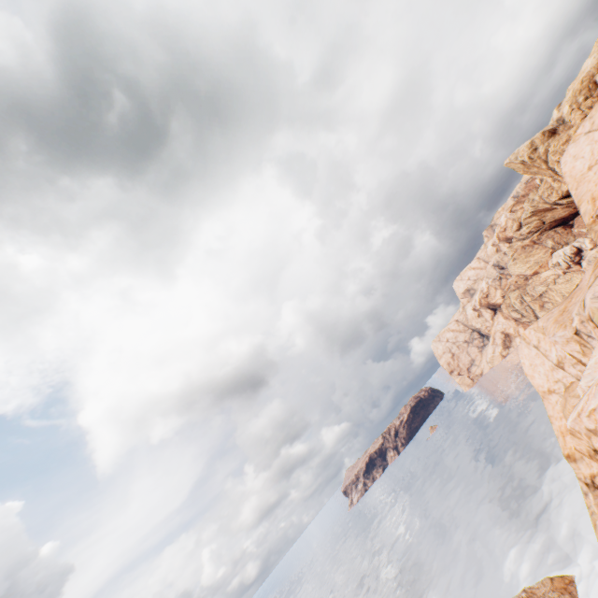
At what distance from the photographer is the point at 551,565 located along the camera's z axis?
120 feet

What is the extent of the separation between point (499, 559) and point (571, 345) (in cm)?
4082

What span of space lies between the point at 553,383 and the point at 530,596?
24.9 m

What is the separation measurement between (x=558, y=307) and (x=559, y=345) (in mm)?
4185

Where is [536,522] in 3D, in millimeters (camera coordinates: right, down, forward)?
(34969, 32908, 43969)

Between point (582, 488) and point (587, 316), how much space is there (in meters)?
23.0

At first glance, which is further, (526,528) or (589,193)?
(526,528)

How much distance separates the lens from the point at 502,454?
6894cm

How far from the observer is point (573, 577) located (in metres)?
33.1

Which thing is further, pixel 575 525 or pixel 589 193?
pixel 575 525

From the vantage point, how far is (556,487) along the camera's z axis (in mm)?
45875

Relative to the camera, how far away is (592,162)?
2577cm

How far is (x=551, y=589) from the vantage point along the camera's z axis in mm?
32969

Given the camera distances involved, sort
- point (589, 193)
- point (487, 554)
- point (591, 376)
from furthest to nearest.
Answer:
point (487, 554) > point (589, 193) > point (591, 376)

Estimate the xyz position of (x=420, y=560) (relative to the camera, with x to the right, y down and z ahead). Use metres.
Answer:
(26.89, 58.03, 66.44)

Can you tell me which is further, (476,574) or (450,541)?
(450,541)

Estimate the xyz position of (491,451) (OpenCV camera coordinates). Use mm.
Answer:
(48325, 38448, 75250)

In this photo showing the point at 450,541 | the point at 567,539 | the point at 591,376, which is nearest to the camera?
the point at 591,376

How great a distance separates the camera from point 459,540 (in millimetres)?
58469

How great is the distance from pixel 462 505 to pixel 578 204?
70.3 metres

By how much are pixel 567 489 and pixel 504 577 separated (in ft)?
50.8

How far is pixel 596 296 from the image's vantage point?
2084 centimetres

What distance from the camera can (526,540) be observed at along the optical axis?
142ft
